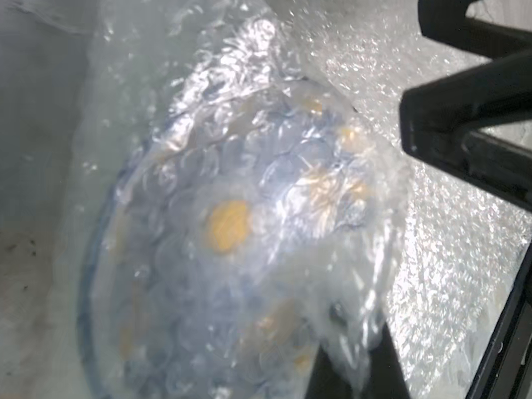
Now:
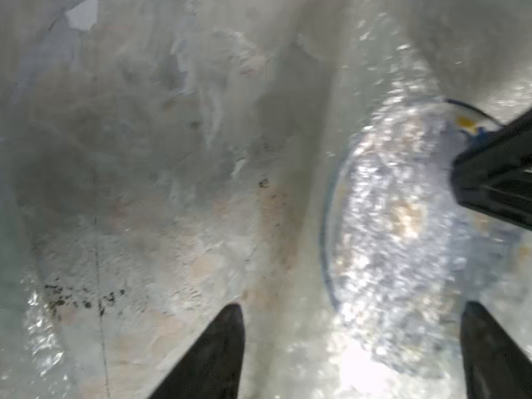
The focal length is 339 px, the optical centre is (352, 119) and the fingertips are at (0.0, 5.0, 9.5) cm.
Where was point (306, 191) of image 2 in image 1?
[56, 233]
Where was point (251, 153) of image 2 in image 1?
out of view
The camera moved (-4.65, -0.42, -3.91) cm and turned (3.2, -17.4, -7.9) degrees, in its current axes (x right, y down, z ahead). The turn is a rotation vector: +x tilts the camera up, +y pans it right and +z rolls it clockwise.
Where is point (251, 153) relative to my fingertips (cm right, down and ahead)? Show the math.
In image 1: out of view, so can't triangulate
Depth: about 20.2 cm
Right of the camera = (x - centre x) * depth / focal length = (251 - 352) * 20.2 / 339 = -6.0 cm
Down from the camera = (y - centre y) * depth / focal length = (153 - 119) * 20.2 / 339 = 2.0 cm
Offset = (right, down, depth) - fingertips = (-6.0, 2.0, 20.2) - (0.0, 5.0, 9.5) = (-6.0, -3.0, 10.7) cm
Would closing now pinch that exact spot? no
